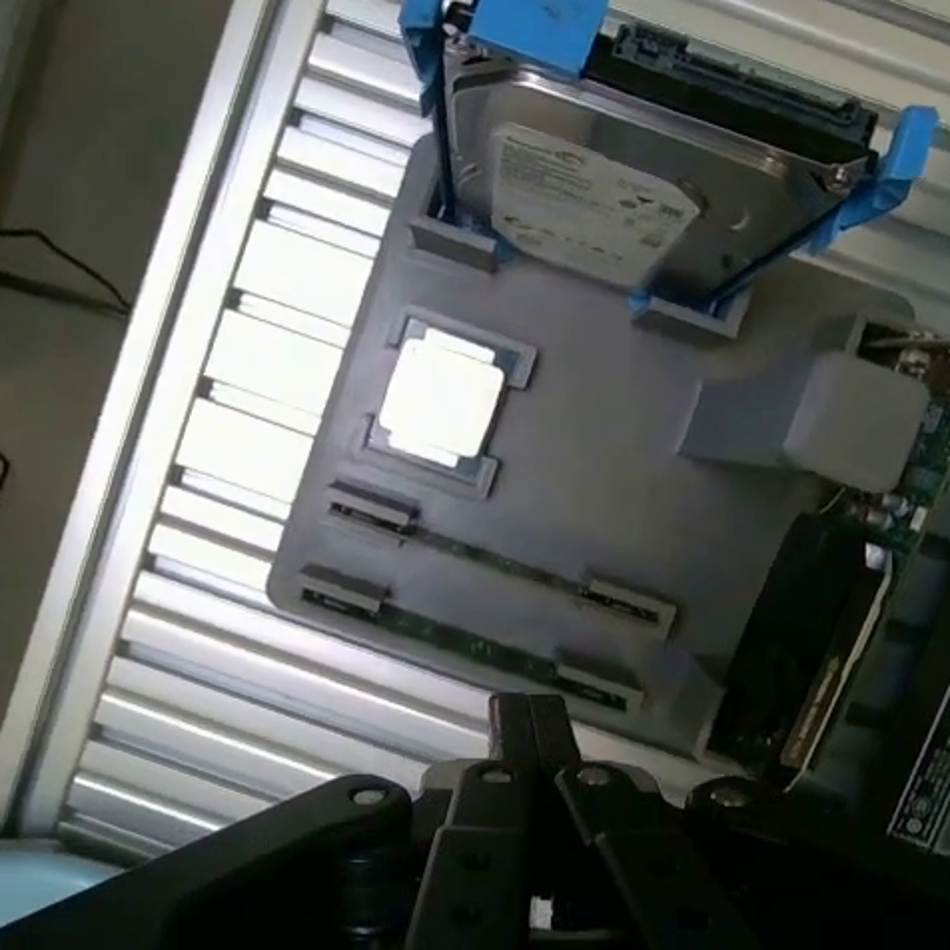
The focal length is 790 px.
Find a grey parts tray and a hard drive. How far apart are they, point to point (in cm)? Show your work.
Grey parts tray: pixel (501, 525), depth ~ 32.7 cm
Hard drive: pixel (671, 170), depth ~ 19.4 cm
Gap across the image ~ 10.3 cm
Depth gap = 32.7 - 19.4 = 13.3 cm
Distance = sqrt(gap across the image**2 + depth gap**2) = sqrt(10.3**2 + 13.3**2) = 16.8 cm
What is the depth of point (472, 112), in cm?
20.1
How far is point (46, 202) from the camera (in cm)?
114.4
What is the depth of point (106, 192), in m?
1.14
